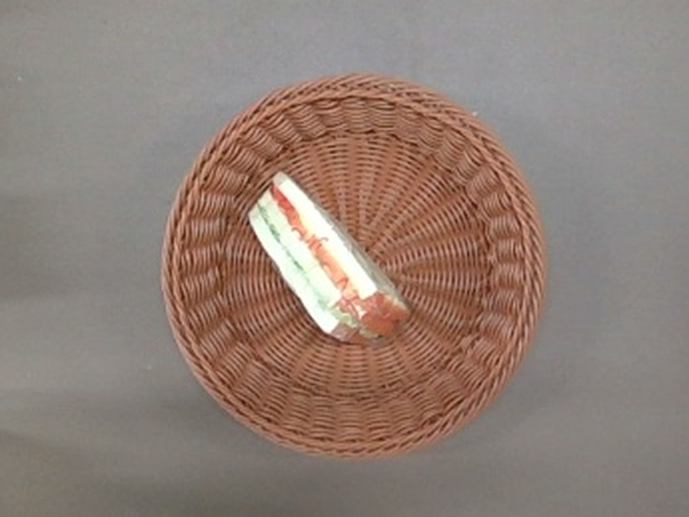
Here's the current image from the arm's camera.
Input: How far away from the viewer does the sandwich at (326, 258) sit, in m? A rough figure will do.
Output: 0.55 m
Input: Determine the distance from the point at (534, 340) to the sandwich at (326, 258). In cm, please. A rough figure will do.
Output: 21 cm
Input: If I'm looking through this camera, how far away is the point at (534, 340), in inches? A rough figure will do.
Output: 26 in
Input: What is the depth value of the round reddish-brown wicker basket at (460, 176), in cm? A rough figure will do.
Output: 62 cm
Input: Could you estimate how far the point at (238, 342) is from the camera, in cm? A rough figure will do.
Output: 64 cm
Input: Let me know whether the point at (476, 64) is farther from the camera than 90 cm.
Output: no
